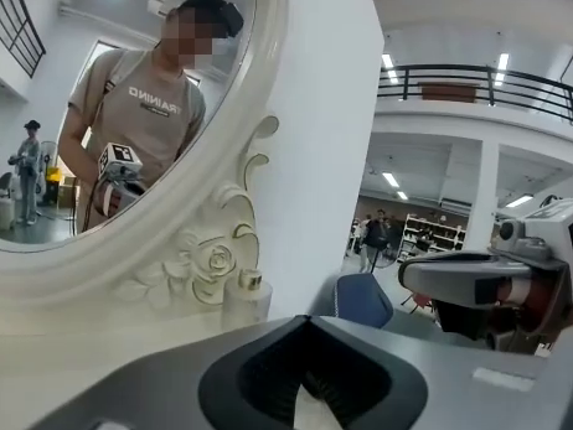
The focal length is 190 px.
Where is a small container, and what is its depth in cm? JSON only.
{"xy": [246, 298], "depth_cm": 22.5}
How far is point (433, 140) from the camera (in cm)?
216.2
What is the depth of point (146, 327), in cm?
18.2
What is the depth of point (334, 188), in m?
0.593
